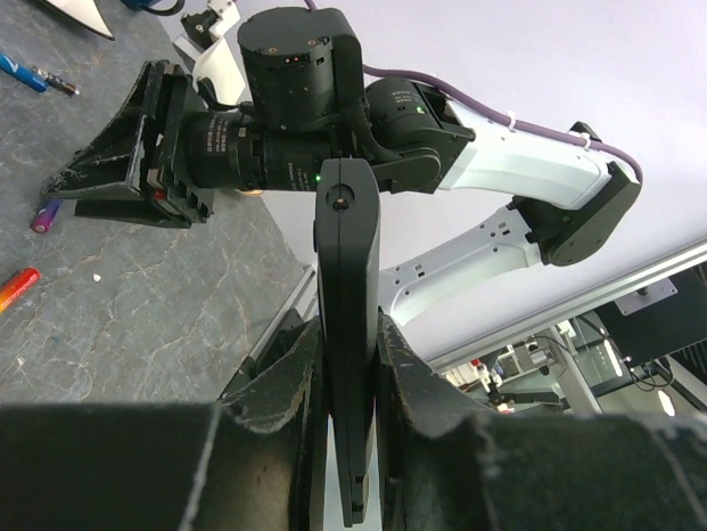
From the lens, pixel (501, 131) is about 0.356 m away.
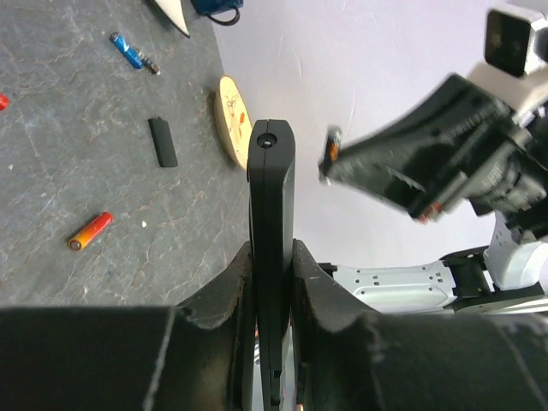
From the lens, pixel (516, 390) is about 0.029 m away.
